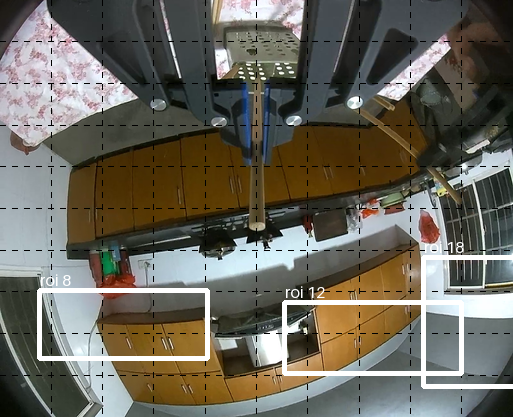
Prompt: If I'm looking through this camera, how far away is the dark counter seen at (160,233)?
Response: 1.35 meters

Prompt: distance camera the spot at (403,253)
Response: 1.78 meters

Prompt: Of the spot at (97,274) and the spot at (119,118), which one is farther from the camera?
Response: the spot at (97,274)

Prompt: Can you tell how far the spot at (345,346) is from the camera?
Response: 1.45 meters

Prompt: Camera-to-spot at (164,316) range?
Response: 1.46 meters

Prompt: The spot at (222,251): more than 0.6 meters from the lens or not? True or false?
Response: true

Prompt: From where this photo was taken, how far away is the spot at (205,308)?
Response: 1.69 meters

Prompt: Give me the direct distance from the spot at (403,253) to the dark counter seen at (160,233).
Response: 2.48 meters

